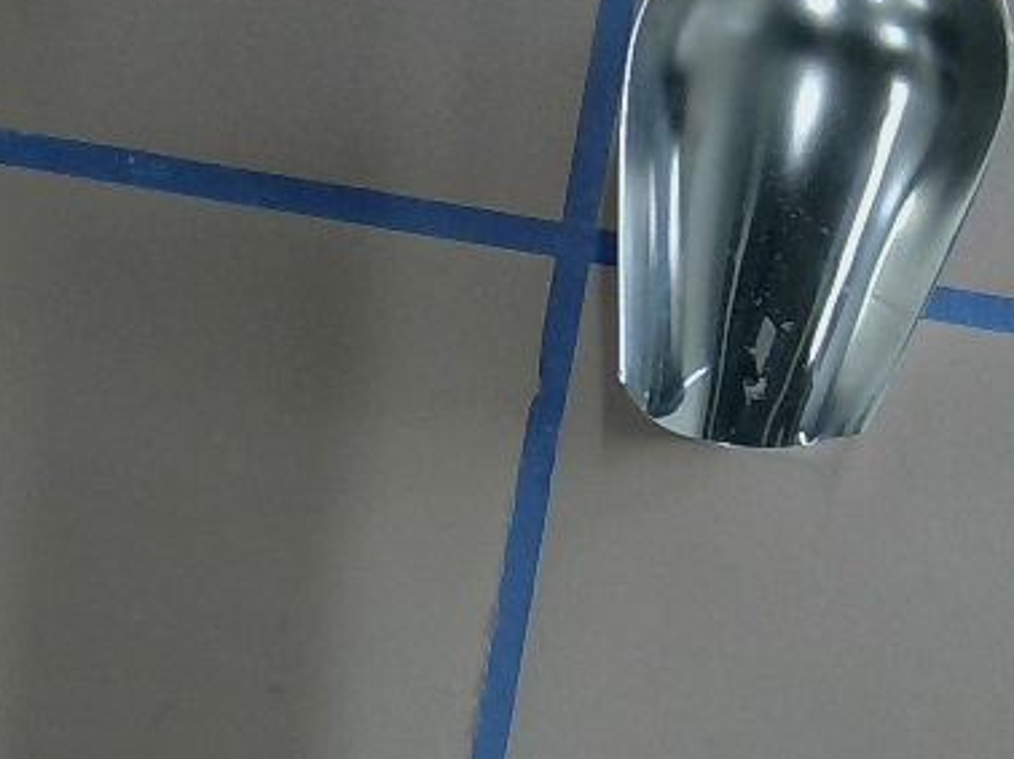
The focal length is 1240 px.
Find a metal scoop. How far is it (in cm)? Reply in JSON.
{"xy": [811, 172], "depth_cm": 31.8}
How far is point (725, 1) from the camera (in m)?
0.313
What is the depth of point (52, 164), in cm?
34.5
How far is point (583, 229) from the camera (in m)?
0.349
